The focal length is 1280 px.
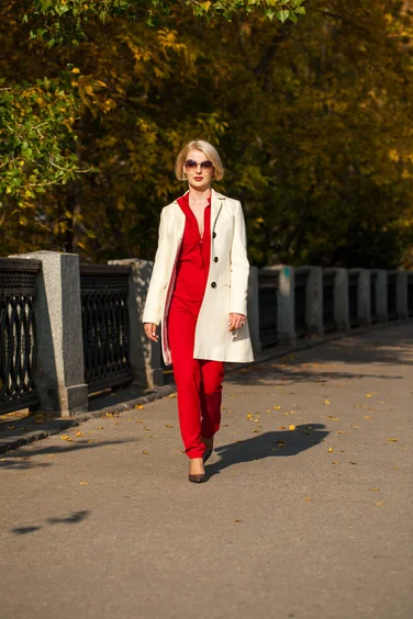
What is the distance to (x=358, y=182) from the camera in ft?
110

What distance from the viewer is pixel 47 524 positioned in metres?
6.59

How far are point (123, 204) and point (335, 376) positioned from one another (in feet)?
15.6

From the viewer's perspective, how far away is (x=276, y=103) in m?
24.2

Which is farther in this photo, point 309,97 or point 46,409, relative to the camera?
point 309,97

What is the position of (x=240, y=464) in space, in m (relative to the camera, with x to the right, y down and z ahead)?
(0.22, 1.04, 8.55)

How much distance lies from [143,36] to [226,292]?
9263mm

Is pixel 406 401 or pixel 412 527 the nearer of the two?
pixel 412 527

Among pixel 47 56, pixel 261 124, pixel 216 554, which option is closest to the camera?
pixel 216 554

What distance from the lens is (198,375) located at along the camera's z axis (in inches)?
311

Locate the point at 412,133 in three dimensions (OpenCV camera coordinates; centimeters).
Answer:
(406, -348, 2517)

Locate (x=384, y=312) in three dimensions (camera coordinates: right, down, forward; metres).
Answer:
(4.66, 0.07, 33.30)

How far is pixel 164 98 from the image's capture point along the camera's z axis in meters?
20.8

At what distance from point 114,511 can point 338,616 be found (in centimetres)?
237

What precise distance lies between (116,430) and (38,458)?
5.38 feet

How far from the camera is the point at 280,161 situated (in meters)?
28.6

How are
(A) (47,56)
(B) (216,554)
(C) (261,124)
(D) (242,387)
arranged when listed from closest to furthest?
(B) (216,554) < (D) (242,387) < (A) (47,56) < (C) (261,124)

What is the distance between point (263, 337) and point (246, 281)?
42.6ft

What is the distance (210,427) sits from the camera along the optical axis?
8.18 metres

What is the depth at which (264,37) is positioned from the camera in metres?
24.6

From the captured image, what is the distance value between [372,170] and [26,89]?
14.3 meters

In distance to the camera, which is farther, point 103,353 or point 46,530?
point 103,353

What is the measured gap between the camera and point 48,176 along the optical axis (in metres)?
12.2
